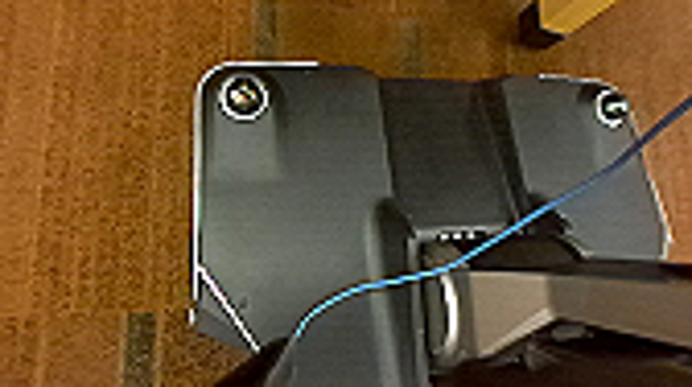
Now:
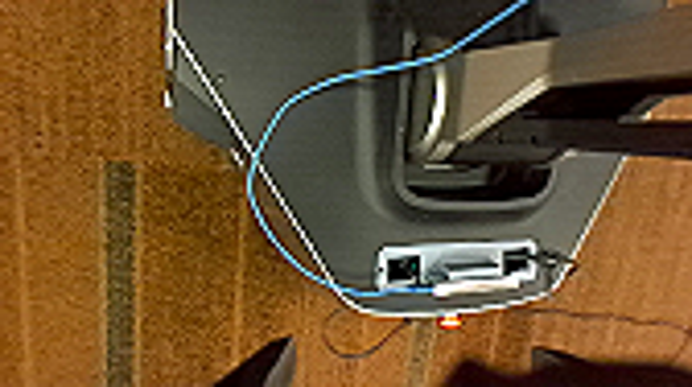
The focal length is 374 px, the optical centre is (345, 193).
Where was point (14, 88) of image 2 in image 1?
[51, 252]
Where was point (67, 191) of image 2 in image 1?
[89, 348]
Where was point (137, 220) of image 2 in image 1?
[155, 373]
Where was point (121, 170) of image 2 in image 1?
[142, 322]
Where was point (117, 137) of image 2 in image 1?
[141, 289]
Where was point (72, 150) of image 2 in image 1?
[97, 306]
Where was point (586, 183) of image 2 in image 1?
hidden
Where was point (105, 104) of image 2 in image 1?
[132, 259]
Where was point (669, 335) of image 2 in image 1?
out of view
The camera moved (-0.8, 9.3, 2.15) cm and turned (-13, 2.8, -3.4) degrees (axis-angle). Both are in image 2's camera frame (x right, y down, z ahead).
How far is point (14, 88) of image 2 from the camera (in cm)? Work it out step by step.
Match in image 1: (51, 252)
Lens distortion: small
Corrected for the turn = (51, 252) rotated by (13, -2.8, 3.4) degrees = (21, 149)
Parallax in y = 149 − 88 = 61 px
Pixels from centre = 149 − 193 = -44 px
Depth = (focal length × move down − pixels from centre × move ahead) ÷ parallax = (374 × 9.3 − (-44) × 2.15) ÷ 61 = (3478.2 − (-94.6)) ÷ 61 = 3572.8 ÷ 61 = 58.6 cm
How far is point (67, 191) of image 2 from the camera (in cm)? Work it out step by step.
Match in image 1: (89, 348)
Lens distortion: small
Corrected for the turn = (89, 348) rotated by (13, -2.8, 3.4) degrees = (72, 244)
Parallax in y = 244 − 191 = 53 px
Pixels from centre = 244 − 193 = 51 px
Depth = (focal length × move down − pixels from centre × move ahead) ÷ parallax = (374 × 9.3 − 51 × 2.15) ÷ 53 = (3478.2 − 109.65) ÷ 53 = 3368.55 ÷ 53 = 63.6 cm
